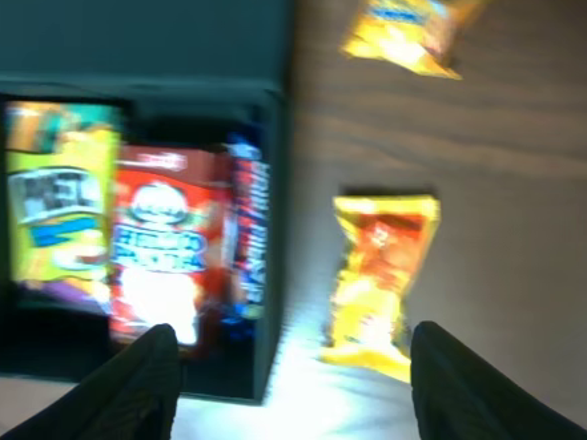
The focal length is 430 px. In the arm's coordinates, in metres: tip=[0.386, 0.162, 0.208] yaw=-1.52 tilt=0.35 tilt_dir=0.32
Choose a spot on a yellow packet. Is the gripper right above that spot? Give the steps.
Yellow packet: pixel (390, 225)
Where the gripper would land: (322, 221)
Gap right in the image ≈ 0.046 m
Gap up in the image ≈ 0.001 m
Image right, in the arm's axes = (cos(yaw), sin(yaw)) = (cos(-1.52), sin(-1.52)) = (0.051, -0.999)
Image up, in the arm's axes = (-sin(yaw), cos(yaw)) = (0.999, 0.051)
Move = gap right · image right + gap up · image up = 0.046 · (0.051, -0.999) + 0.001 · (0.999, 0.051) = (0.003, -0.046) m
Goal = tip + move = (0.386, 0.162) + (0.003, -0.046) = (0.389, 0.116) m
Distance to move = √(0.003² + (-0.046)²) = 0.046 m
Lined up (within 0.02 m)? 0.046 ≥ 0.02, so no
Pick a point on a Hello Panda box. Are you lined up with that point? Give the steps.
Hello Panda box: pixel (171, 188)
Where the gripper would land: (322, 221)
Gap right in the image ≈ -0.093 m
Gap up in the image ≈ 0.026 m
Image right, in the arm's axes = (cos(yaw), sin(yaw)) = (cos(-1.52), sin(-1.52)) = (0.051, -0.999)
Image up, in the arm's axes = (-sin(yaw), cos(yaw)) = (0.999, 0.051)
Move = gap right · image right + gap up · image up = -0.093 · (0.051, -0.999) + 0.026 · (0.999, 0.051) = (0.021, 0.094) m
Goal = tip + move = (0.386, 0.162) + (0.021, 0.094) = (0.407, 0.256) m
Distance to move = √(0.021² + 0.094²) = 0.096 m
Lined up (within 0.02 m)? 0.096 ≥ 0.02, so no
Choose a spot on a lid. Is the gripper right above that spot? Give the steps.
Lid: pixel (91, 28)
Where the gripper would land: (322, 221)
Gap right in the image ≈ -0.129 m
Gap up in the image ≈ 0.118 m
Image right, in the arm's axes = (cos(yaw), sin(yaw)) = (cos(-1.52), sin(-1.52)) = (0.051, -0.999)
Image up, in the arm's axes = (-sin(yaw), cos(yaw)) = (0.999, 0.051)
Move = gap right · image right + gap up · image up = -0.129 · (0.051, -0.999) + 0.118 · (0.999, 0.051) = (0.111, 0.135) m
Goal = tip + move = (0.386, 0.162) + (0.111, 0.135) = (0.497, 0.297) m
Distance to move = √(0.111² + 0.135²) = 0.175 m
Lined up (within 0.02 m)? 0.175 ≥ 0.02, so no
